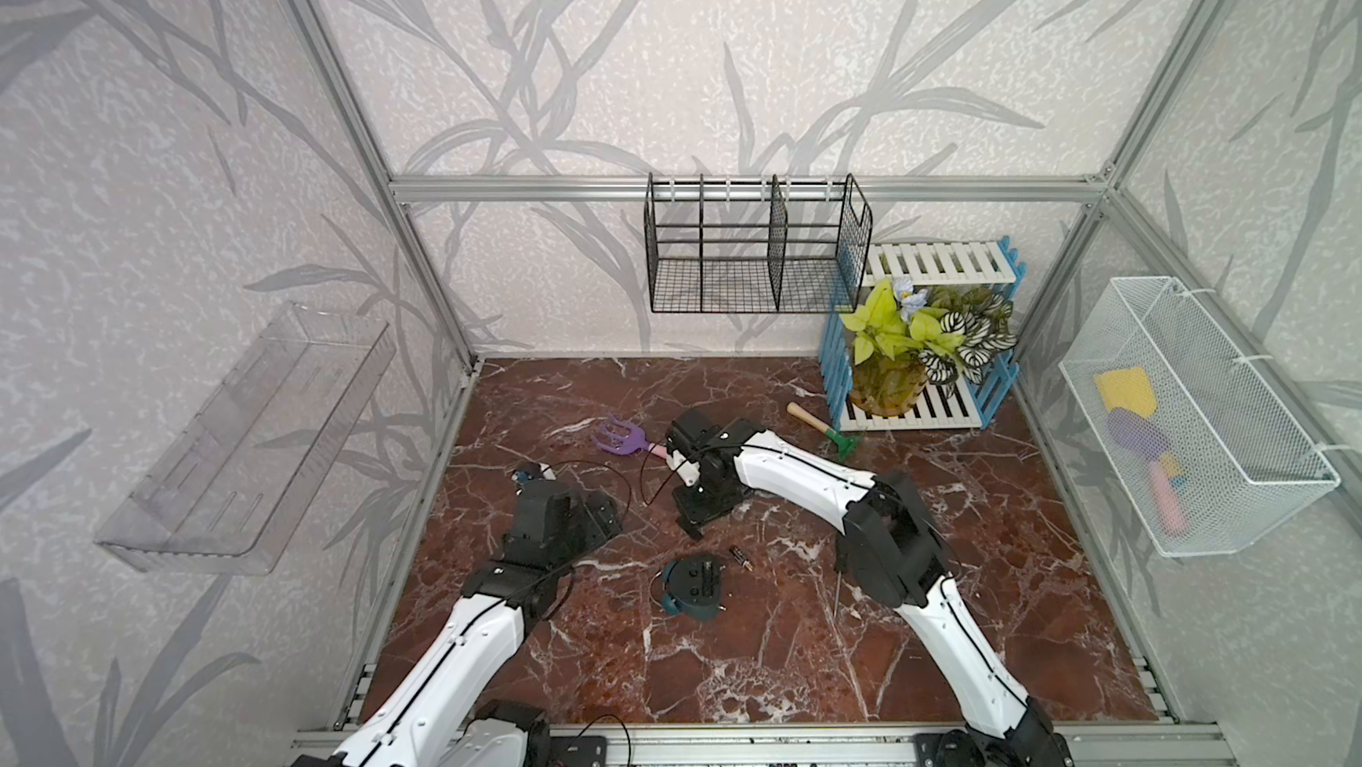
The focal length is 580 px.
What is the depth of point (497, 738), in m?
0.611
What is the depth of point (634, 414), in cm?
113.5
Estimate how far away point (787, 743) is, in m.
0.781
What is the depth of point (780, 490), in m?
0.694
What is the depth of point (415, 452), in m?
1.091
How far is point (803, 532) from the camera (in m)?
0.973
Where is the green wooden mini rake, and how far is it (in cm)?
(844, 445), 108.8 cm
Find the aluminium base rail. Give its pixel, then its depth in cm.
(633, 765), 76.6 cm
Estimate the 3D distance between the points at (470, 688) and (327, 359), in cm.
57.8
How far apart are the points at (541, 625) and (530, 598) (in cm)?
32.3
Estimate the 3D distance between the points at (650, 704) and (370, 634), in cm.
47.1
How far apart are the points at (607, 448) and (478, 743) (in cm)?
55.2
